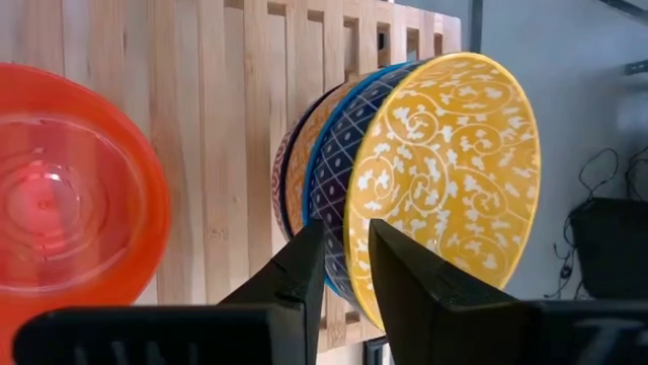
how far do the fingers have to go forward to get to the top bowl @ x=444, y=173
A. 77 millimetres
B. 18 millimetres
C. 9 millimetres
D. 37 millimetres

A.

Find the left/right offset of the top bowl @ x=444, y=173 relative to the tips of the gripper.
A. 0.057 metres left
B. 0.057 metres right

B.

